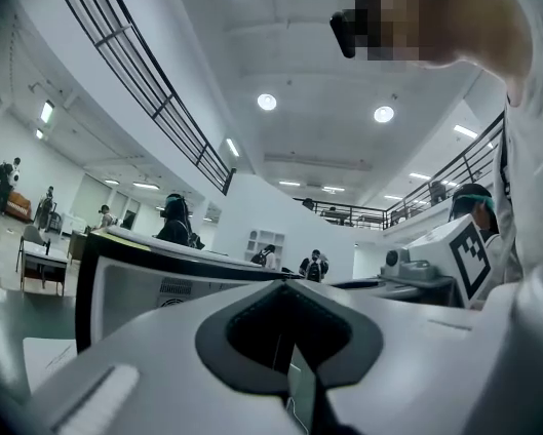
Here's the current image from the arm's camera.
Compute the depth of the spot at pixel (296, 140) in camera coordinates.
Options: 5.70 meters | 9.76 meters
5.70 meters
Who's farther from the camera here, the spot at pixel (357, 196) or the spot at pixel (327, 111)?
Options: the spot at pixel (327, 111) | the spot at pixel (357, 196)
the spot at pixel (357, 196)
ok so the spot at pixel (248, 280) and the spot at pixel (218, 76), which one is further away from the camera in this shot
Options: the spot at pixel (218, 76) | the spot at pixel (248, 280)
the spot at pixel (218, 76)
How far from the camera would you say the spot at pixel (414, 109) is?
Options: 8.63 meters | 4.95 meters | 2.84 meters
2.84 meters
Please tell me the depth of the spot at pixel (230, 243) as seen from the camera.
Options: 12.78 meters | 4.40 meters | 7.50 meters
4.40 meters
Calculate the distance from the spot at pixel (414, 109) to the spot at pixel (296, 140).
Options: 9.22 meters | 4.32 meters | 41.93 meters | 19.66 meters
4.32 meters
